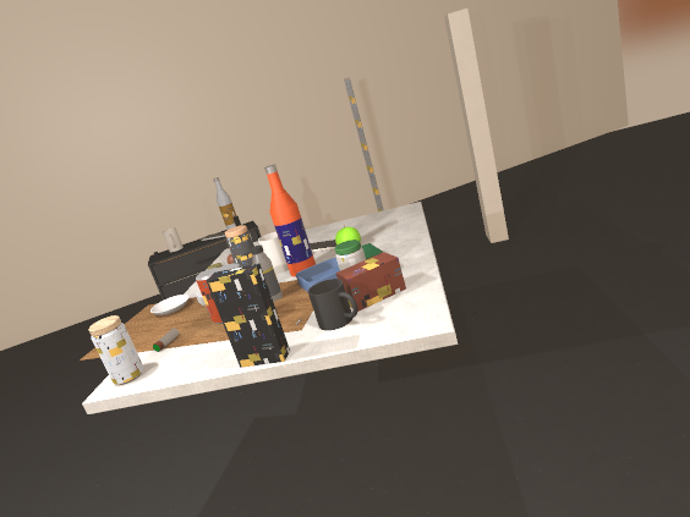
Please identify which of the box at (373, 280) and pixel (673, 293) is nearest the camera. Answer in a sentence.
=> The box at (373, 280) is nearer.
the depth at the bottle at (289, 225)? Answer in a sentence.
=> It's roughly 128.6 cm from the lens.
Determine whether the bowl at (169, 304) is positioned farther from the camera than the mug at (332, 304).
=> Yes
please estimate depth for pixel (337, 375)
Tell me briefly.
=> 224.4 cm or so.
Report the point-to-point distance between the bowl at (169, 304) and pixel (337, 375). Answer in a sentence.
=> The distance is about 105.1 cm.
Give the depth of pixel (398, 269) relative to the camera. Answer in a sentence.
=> It's roughly 105.2 cm from the lens.
